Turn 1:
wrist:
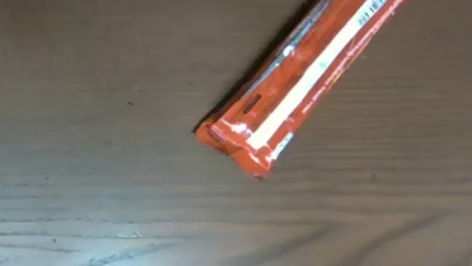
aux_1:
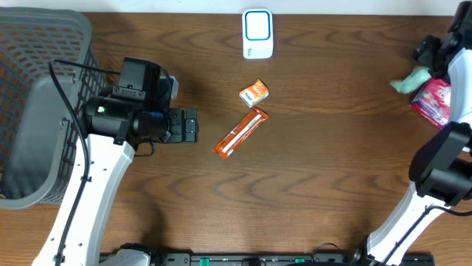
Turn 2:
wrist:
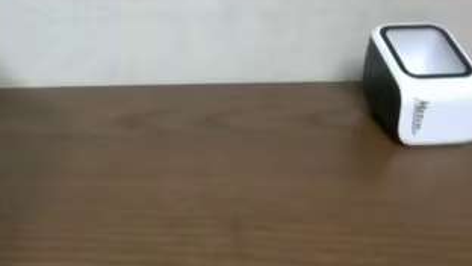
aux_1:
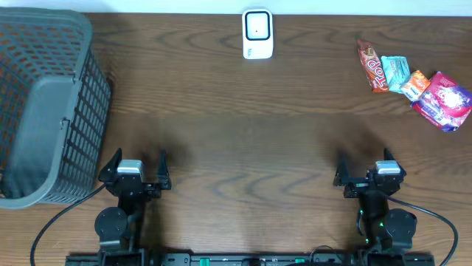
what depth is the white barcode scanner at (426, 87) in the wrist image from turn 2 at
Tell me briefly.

Roughly 49.3 cm.

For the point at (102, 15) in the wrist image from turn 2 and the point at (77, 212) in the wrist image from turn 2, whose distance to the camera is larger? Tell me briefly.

The point at (102, 15) in the wrist image from turn 2 is further away.

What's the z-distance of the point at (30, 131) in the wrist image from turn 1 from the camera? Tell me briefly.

Approximately 27.0 cm.

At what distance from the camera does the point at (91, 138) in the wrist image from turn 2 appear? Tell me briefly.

Roughly 49.7 cm from the viewpoint.

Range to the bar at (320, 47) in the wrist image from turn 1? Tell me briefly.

30.9 cm.

